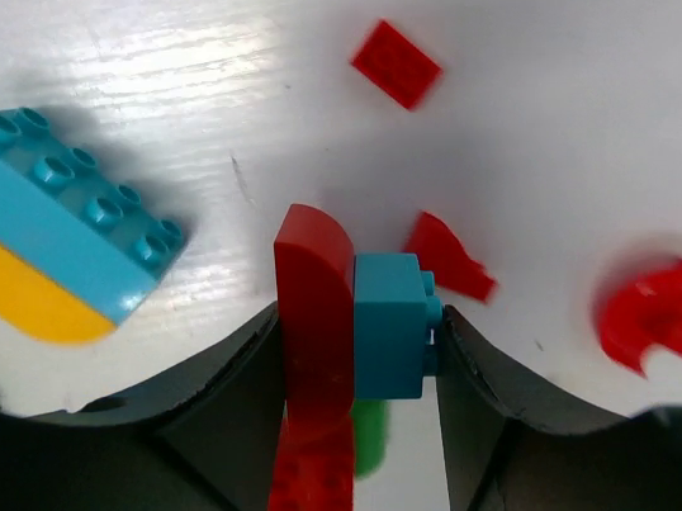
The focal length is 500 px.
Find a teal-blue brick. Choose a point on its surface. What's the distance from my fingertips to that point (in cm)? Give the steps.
Where the fingertips would meet: at (362, 312), depth ~ 14.9 cm
Teal-blue brick: at (81, 227), depth ~ 13.8 cm
Ahead = object depth - fingertip depth = 13.8 - 14.9 = -1.1 cm
Right of the fingertips ~ -7.9 cm
Down from the fingertips ~ -2.5 cm
Total distance = sqrt(ahead**2 + right**2 + down**2) = sqrt((-1.1)**2 + (-7.9)**2 + (-2.5)**2) = 8.4 cm
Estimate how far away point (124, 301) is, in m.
0.14
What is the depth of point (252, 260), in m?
0.18
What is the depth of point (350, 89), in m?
0.17
